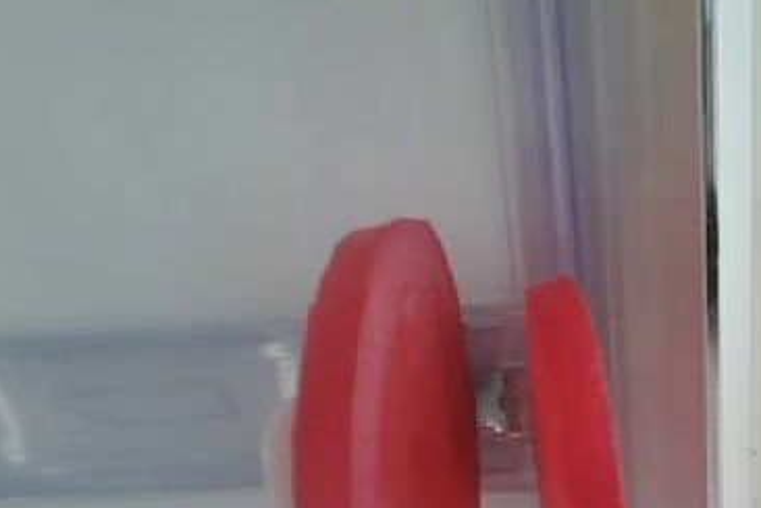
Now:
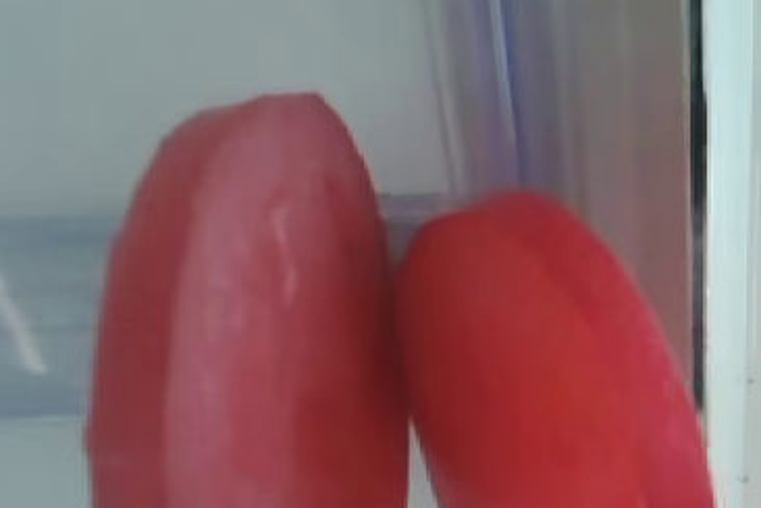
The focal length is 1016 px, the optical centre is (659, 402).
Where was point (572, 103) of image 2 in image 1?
[613, 232]
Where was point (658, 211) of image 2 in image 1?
[678, 314]
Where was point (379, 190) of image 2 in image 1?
[462, 302]
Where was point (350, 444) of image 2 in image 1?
[448, 483]
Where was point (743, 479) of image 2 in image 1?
out of view
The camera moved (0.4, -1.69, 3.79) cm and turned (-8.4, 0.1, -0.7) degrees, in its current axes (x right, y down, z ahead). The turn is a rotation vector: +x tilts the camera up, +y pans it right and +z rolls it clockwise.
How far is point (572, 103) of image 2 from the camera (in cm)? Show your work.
Match in image 1: (613, 232)
Lens distortion: small
Without the rotation = (613, 232) rotated by (8.4, -0.1, 0.7) degrees = (613, 73)
Shift in x = 613 - 572 = 41 px
Pixels from centre = 613 - 659 = -46 px
Depth = (focal length * move right - pixels from centre * move ahead) / shift = (1016 * 0.4 - (-46) * 3.79) / 41 = (406.4 - (-174.34)) / 41 = 580.74 / 41 = 14.2 cm
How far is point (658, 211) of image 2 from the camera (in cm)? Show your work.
Match in image 1: (678, 314)
Lens distortion: small
Without the rotation = (678, 314) rotated by (8.4, -0.1, 0.7) degrees = (679, 161)
Shift in y = 161 - 211 = -50 px
Pixels from centre = 161 - 402 = -241 px
Depth = (focal length * move down - pixels from centre * move ahead) / shift = (1016 * (-1.69) - (-241) * 3.79) / (-50) = (-1717.04 - (-913.39)) / (-50) = -803.65 / (-50) = 16.1 cm
